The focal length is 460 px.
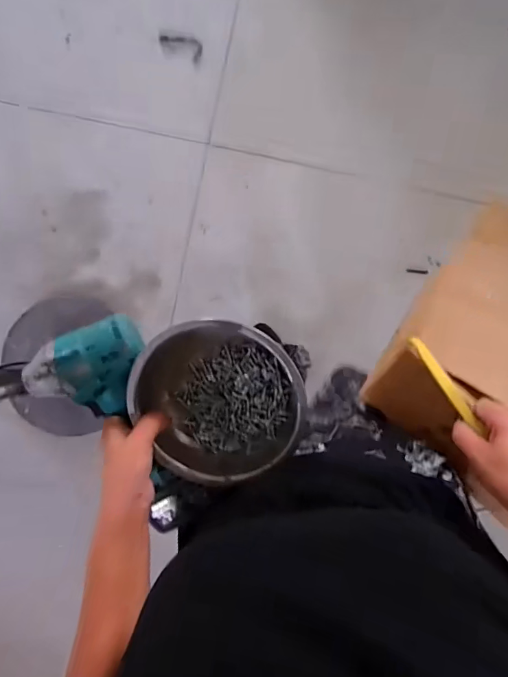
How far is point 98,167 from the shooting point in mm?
1443

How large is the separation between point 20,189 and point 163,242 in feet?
1.539

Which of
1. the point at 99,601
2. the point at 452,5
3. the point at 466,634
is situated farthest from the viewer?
the point at 452,5

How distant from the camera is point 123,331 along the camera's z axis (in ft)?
1.535

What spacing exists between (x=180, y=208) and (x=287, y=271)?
1.277 feet

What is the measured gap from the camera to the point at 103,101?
1.416 meters

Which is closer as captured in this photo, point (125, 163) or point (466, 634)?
point (466, 634)

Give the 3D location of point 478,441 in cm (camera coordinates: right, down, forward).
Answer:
(21.1, 9.7, 43.5)

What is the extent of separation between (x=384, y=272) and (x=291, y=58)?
70.4 centimetres

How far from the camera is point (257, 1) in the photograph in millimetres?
1383

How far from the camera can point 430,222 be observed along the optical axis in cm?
141.9

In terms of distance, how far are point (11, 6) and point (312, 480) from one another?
1.828 metres

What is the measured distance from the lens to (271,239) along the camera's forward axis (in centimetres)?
143.4

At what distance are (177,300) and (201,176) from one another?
385 millimetres

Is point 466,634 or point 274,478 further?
point 274,478

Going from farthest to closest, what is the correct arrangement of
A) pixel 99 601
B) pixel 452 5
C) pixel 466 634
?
1. pixel 452 5
2. pixel 99 601
3. pixel 466 634

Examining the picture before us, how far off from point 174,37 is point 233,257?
69.3 centimetres

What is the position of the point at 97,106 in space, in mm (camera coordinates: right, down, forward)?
(-480, -713, 1418)

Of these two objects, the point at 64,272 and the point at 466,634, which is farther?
the point at 64,272

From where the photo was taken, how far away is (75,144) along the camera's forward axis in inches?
56.07

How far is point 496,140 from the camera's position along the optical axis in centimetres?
138.5

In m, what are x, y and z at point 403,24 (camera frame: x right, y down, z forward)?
(0.444, -0.934, 1.373)

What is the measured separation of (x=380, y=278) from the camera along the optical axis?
1454mm
